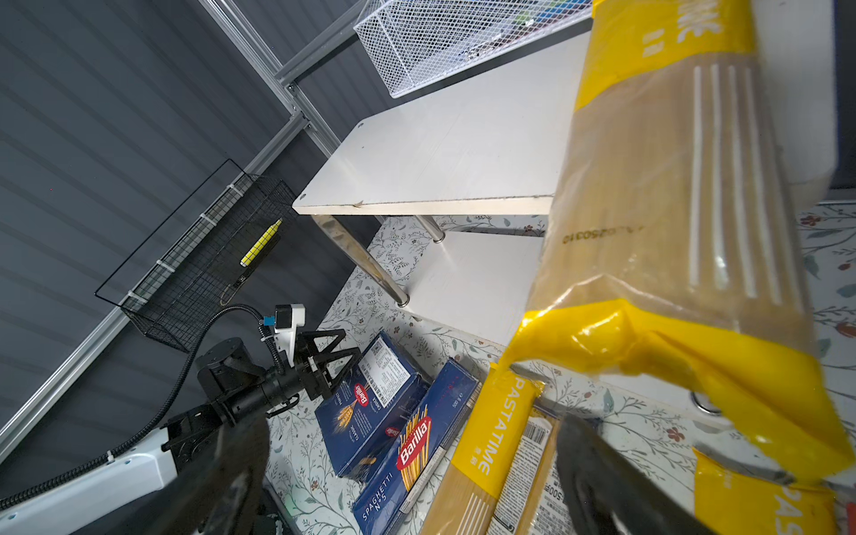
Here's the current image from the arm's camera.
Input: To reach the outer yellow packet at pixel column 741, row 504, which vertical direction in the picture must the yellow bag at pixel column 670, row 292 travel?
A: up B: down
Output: B
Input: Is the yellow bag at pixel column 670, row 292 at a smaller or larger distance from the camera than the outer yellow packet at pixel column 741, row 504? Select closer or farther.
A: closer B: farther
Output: A
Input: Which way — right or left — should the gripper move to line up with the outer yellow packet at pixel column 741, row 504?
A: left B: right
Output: B
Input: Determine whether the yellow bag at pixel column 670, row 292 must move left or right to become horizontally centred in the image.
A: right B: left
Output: B
